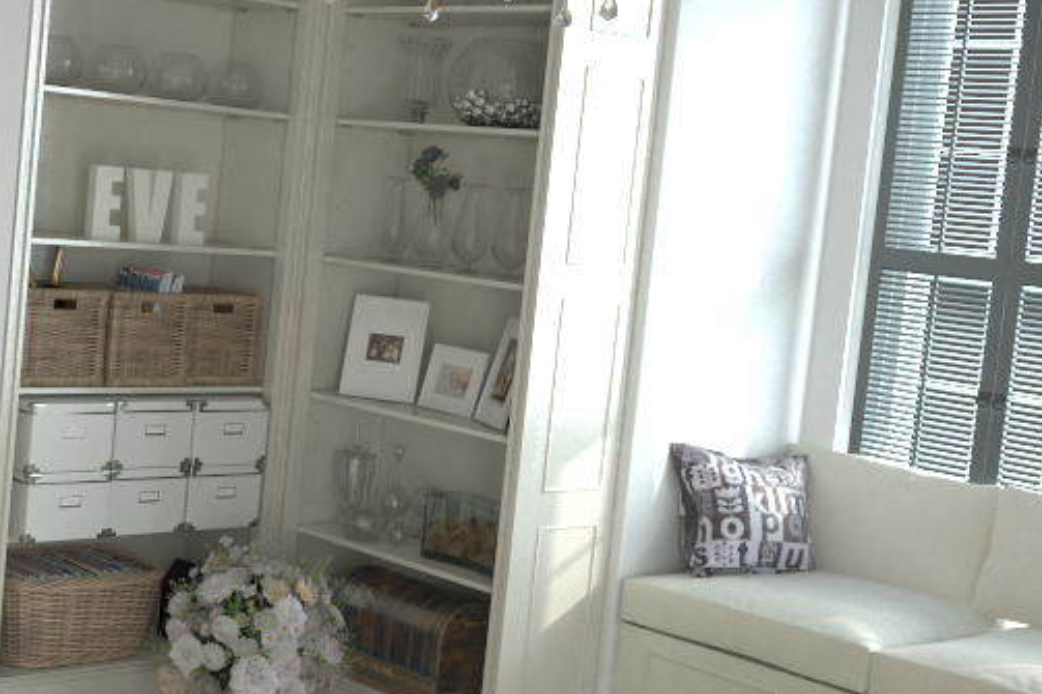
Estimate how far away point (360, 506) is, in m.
5.338
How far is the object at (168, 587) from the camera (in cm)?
554.6
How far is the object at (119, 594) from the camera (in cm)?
539.3
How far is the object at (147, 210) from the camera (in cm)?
528.1
